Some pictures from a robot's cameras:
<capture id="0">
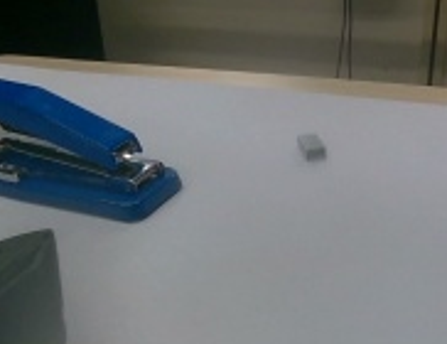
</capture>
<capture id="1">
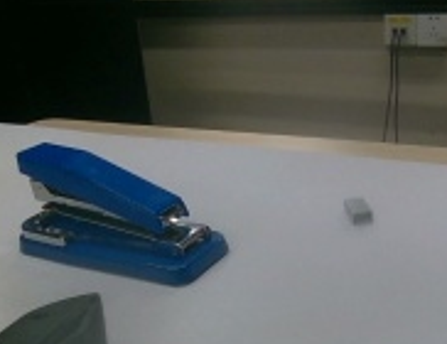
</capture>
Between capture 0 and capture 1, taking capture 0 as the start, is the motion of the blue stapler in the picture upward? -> No
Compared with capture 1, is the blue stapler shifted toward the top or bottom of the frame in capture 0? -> Top
